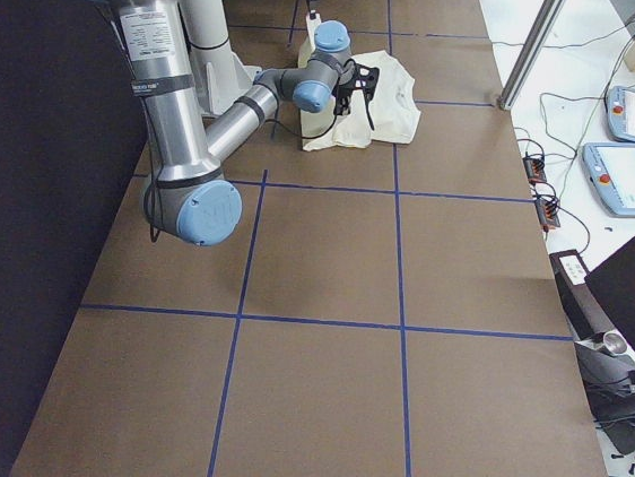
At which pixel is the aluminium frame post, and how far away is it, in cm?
(535, 52), 123.7 cm
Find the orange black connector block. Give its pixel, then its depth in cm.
(535, 167), 137.5 cm
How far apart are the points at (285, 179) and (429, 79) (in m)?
0.69
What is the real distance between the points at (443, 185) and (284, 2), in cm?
112.7
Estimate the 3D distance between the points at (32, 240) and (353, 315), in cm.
74.2
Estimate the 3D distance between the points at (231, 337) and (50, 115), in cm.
64.8
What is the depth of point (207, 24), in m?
1.20
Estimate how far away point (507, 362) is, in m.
0.96
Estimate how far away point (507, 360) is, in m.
0.96
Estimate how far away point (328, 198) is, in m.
1.22
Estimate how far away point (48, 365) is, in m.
0.99
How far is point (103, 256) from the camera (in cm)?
111.4
